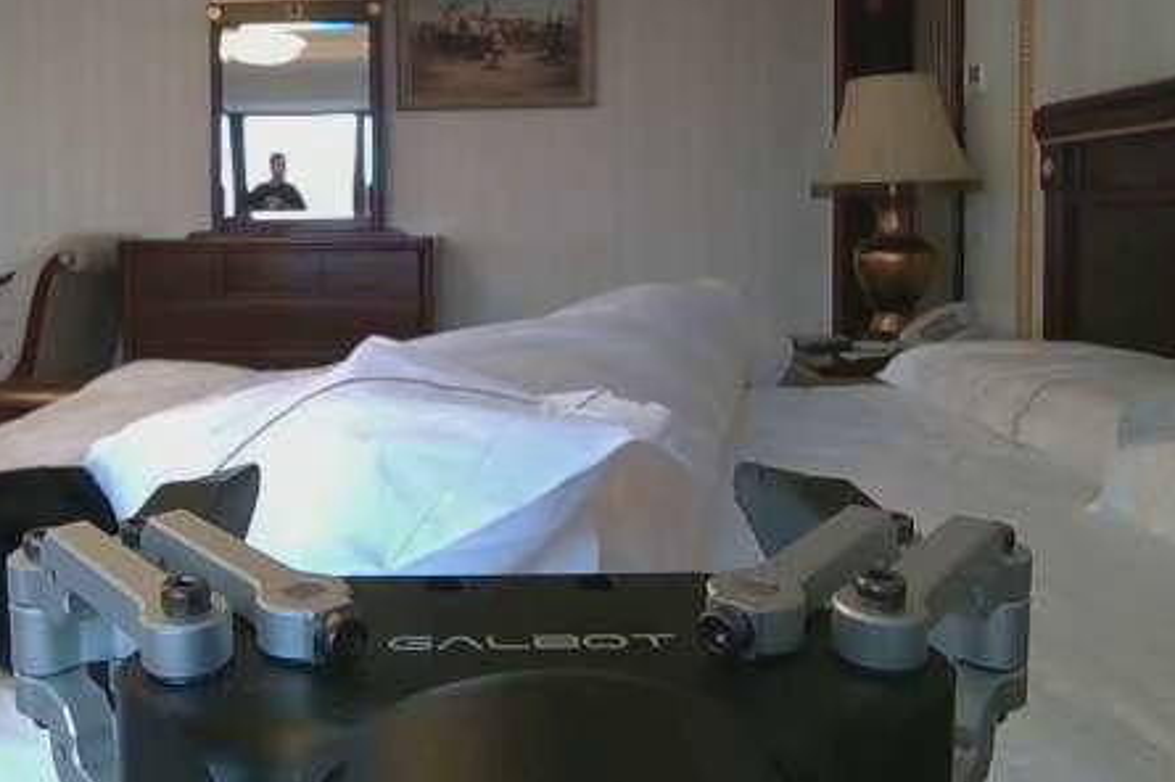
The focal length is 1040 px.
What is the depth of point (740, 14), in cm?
409.4
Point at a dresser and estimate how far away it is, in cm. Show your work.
Pixel: (289, 299)
Edge pixels: (121, 305), (432, 297)
Apparent span = sqrt((432 - 121)^2 + (305 - 297)^2) = 311 px
Physical span ≈ 114.9 cm
Distance from the camera = focal length * physical span / apparent span = 1040 * 114.9 / 311 = 384.2 cm
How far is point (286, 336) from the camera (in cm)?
377.4
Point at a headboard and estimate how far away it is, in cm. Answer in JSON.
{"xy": [1163, 173], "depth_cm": 193.3}
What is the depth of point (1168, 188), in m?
1.92
